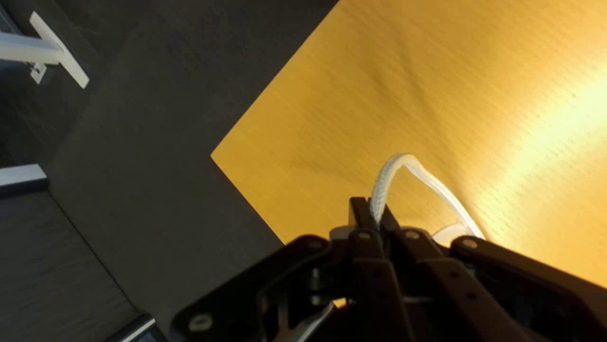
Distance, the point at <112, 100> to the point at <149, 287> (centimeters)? about 90.8 centimetres
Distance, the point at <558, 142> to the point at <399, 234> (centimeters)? about 21.0 centimetres
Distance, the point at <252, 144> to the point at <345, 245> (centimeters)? about 24.4 centimetres
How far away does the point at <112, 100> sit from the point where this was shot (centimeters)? about 155.3 centimetres
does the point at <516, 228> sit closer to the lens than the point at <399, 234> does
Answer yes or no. no
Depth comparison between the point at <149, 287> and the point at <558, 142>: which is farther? the point at <149, 287>
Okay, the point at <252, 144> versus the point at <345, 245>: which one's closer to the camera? the point at <345, 245>
